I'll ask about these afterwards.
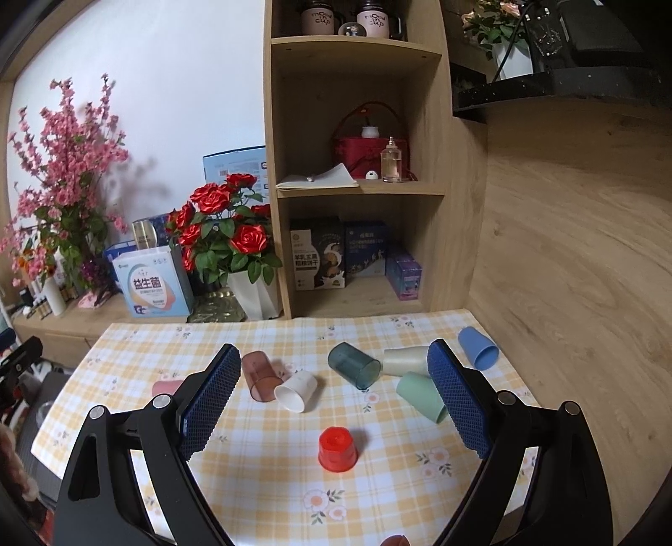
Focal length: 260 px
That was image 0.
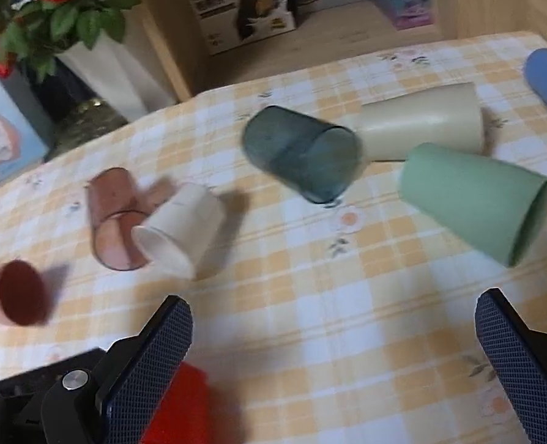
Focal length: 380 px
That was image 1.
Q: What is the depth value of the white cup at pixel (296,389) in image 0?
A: 42.5 cm.
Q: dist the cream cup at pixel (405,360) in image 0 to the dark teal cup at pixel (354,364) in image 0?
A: 10.5 cm.
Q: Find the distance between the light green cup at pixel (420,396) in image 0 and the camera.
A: 41.1 cm.
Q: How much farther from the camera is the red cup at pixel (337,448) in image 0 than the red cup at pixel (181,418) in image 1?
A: 10.4 cm.
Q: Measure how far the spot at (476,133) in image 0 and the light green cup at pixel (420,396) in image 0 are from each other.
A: 62.2 cm.
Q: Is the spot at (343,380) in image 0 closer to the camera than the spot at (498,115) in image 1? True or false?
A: False.
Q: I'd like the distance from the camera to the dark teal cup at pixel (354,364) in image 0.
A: 47.6 cm.
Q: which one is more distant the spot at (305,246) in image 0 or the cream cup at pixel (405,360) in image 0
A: The spot at (305,246) in image 0.
